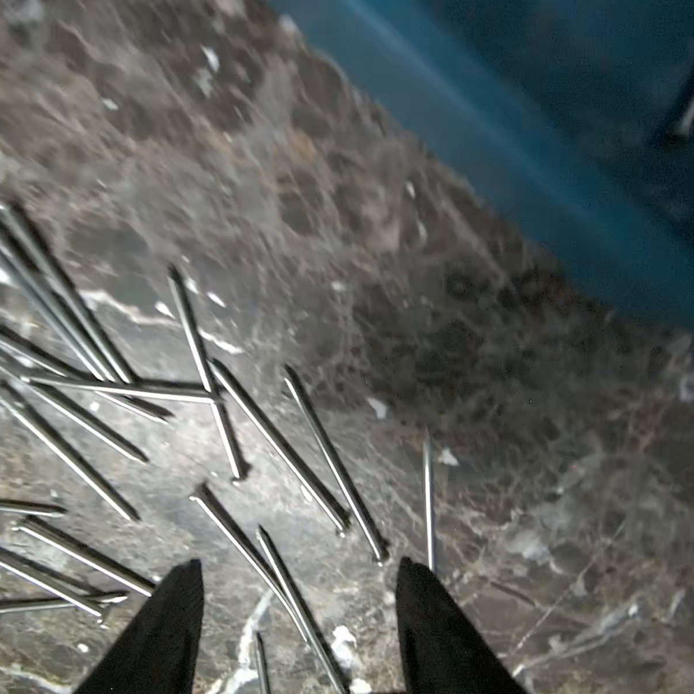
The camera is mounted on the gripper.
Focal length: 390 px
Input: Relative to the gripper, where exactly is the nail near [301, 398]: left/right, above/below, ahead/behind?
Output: right 0.1cm, then up 1.7cm, then forward 5.0cm
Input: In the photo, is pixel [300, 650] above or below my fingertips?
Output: below
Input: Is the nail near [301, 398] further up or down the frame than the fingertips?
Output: up
